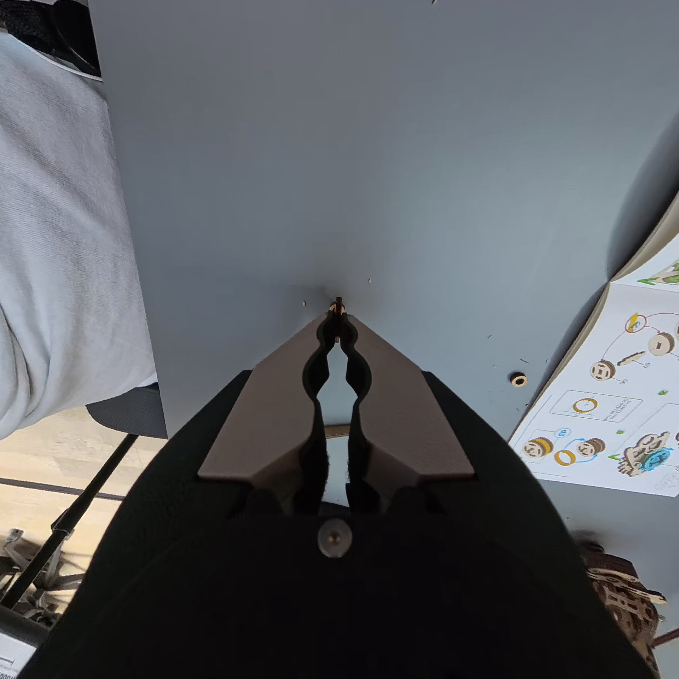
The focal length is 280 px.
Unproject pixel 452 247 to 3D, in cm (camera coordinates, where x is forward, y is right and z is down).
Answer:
(14.0, 5.5, -4.5)

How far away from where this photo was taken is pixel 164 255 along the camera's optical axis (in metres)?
0.152

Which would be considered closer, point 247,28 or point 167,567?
point 167,567

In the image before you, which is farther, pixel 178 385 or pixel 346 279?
pixel 178 385

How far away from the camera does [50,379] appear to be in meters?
0.195

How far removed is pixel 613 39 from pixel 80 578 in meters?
3.187

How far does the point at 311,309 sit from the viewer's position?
0.532 feet

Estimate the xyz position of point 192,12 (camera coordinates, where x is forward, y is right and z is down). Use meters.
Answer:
(0.104, -0.054, -0.120)

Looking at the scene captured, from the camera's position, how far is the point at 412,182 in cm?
12.7

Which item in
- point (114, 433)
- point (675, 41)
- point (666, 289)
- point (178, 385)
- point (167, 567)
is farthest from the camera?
point (114, 433)

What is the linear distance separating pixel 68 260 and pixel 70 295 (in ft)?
0.069

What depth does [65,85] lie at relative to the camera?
0.143 meters

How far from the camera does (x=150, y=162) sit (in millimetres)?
130

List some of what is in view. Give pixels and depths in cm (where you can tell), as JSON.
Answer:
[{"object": "grey table", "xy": [367, 165], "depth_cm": 12.5}, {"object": "small wooden ring", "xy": [519, 380]}]

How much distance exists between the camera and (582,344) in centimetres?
15.6

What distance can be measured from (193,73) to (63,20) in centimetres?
9.2

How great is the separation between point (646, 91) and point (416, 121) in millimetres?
85

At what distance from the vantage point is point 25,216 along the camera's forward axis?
5.67 inches
